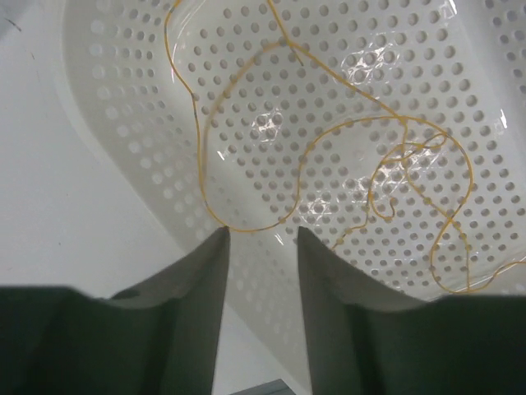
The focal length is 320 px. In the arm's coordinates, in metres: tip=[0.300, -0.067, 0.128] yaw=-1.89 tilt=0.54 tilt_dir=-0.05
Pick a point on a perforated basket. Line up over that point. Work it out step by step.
Perforated basket: pixel (442, 61)
Going straight down, the gripper lands at: (284, 170)
Gap right in the image ≈ 0.103 m
Gap up in the image ≈ 0.079 m
Image right, in the arm's axes = (cos(yaw), sin(yaw)) = (cos(-1.89), sin(-1.89)) = (-0.314, -0.949)
Image up, in the arm's axes = (-sin(yaw), cos(yaw)) = (0.949, -0.314)
Move = gap right * image right + gap up * image up = 0.103 * (-0.314, -0.949) + 0.079 * (0.949, -0.314) = (0.043, -0.123) m
New position = tip + move = (0.300, -0.067) + (0.043, -0.123) = (0.343, -0.190) m
Distance to move = sqrt(0.043^2 + (-0.123)^2) = 0.130 m
Lined up to begin with (within 0.02 m)? 0.130 >= 0.02, so no
